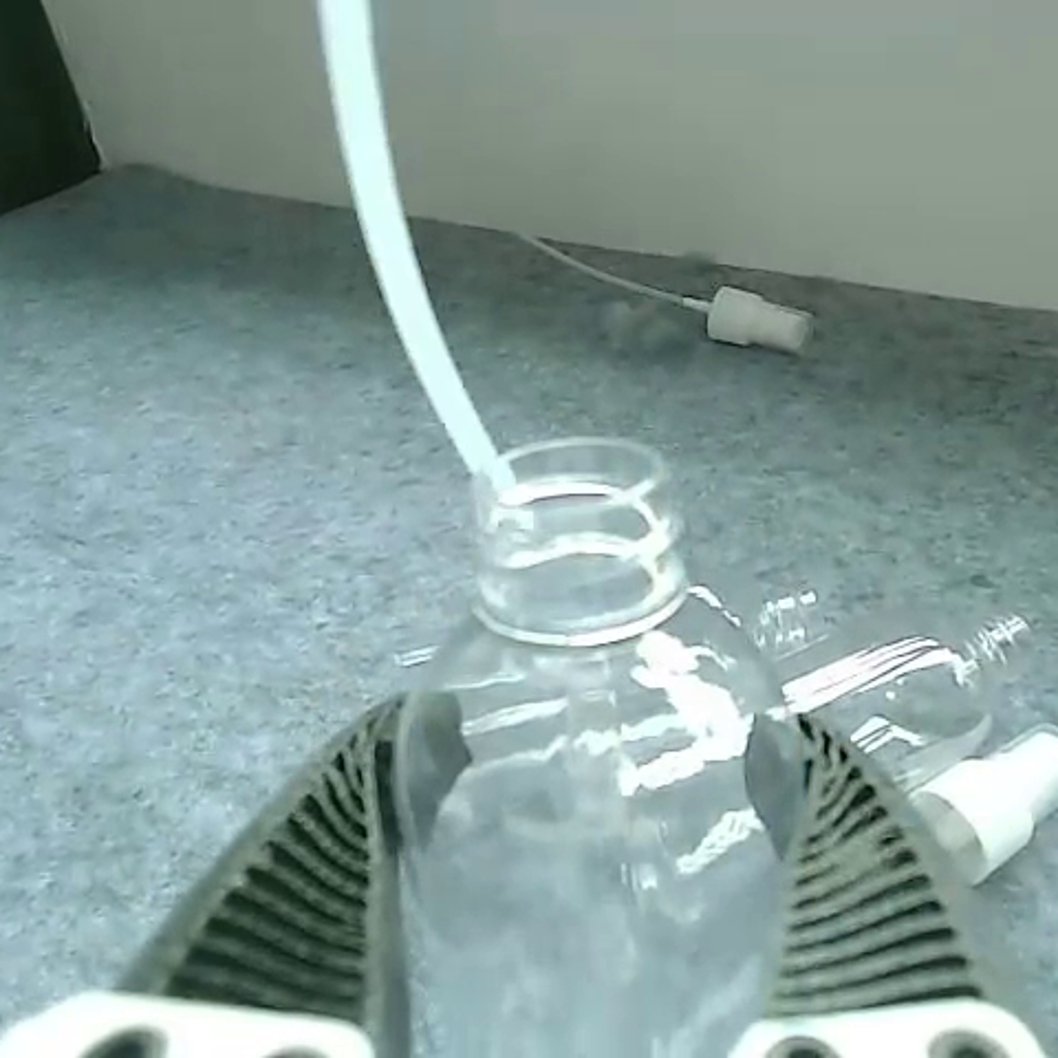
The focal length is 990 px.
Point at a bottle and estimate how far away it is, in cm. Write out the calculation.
Location: (600, 776)
Edges: (395, 748), (801, 748)
Apparent size = 801 − 395 = 406 px
Actual size ≈ 4.4 cm
Depth = focal length × actual size / apparent size = 990 × 4.4 / 406 = 10.7 cm
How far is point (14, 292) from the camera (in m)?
0.533
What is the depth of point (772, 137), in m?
0.450
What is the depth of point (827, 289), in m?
0.463
